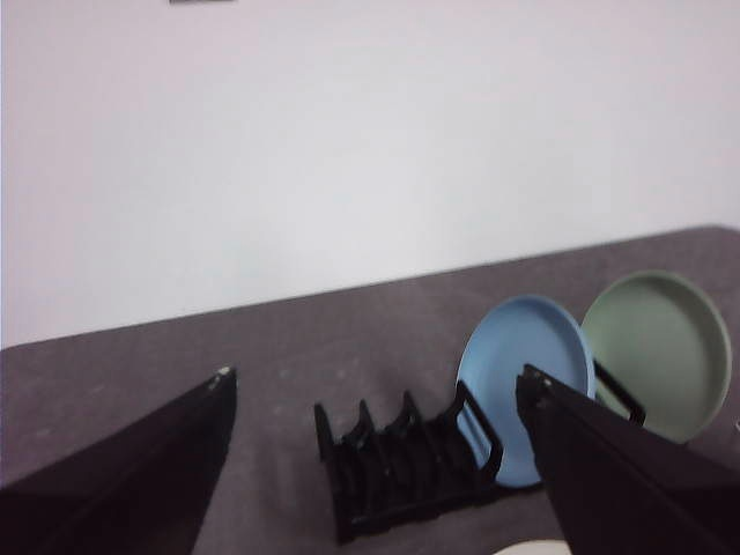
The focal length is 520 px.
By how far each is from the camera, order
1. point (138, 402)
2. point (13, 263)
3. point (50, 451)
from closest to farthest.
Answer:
1. point (50, 451)
2. point (138, 402)
3. point (13, 263)

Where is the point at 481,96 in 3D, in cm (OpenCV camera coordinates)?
(16.8, -29.8, 86.2)

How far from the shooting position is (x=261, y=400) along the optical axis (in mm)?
698

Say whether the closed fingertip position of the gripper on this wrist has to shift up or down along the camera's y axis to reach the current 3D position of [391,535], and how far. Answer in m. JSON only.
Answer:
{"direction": "down", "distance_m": 0.232}

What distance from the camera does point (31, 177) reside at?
0.731 m

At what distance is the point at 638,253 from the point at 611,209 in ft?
0.327

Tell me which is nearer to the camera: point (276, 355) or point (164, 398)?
point (164, 398)

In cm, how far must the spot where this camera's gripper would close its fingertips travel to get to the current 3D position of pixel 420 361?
63.6

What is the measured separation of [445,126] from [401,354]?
0.381 metres

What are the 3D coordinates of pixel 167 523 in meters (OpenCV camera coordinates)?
(-0.038, 0.044, 0.096)

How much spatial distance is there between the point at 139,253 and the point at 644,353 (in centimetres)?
72.1

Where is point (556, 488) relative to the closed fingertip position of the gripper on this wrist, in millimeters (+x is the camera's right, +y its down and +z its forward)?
(38, 18, -19)

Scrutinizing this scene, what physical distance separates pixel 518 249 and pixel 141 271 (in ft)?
2.201

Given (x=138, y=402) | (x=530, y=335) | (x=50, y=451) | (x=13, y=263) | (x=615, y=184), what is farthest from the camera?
(x=615, y=184)

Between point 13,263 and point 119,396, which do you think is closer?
point 119,396

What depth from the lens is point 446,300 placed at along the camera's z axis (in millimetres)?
892

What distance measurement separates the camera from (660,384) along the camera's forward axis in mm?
602

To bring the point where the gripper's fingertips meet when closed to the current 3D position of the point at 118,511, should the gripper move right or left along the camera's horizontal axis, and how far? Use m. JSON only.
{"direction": "left", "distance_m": 0.040}

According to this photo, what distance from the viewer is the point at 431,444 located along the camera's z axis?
1.880 ft

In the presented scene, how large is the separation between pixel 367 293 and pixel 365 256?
6.6cm

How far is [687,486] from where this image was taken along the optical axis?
0.075 m

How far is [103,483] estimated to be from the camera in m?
0.080

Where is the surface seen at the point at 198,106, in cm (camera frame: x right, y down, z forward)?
(-25.8, -24.5, 75.3)

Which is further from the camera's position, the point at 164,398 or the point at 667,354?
the point at 164,398

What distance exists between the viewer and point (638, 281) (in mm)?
622

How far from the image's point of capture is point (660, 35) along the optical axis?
2.984ft

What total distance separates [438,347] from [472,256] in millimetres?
270
